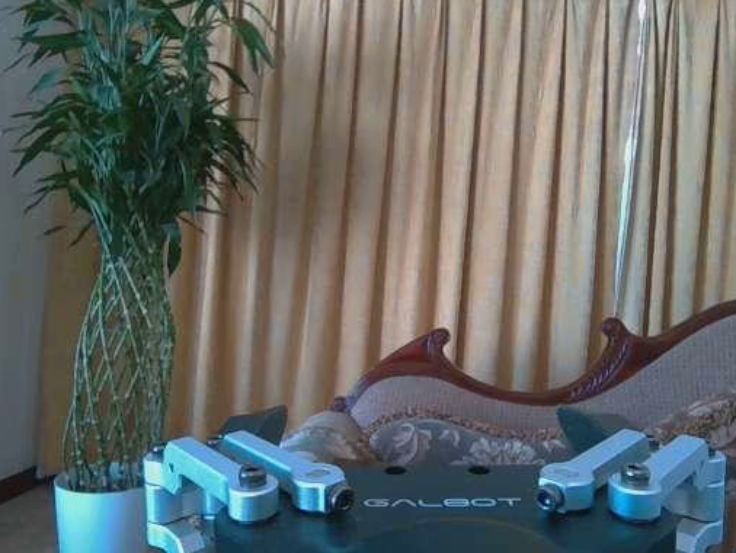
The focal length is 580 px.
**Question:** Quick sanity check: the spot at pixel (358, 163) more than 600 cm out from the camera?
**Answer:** No.

